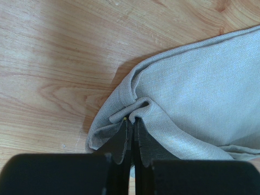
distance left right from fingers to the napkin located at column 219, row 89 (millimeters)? 86 right
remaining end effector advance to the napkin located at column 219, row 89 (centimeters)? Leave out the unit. 4.1
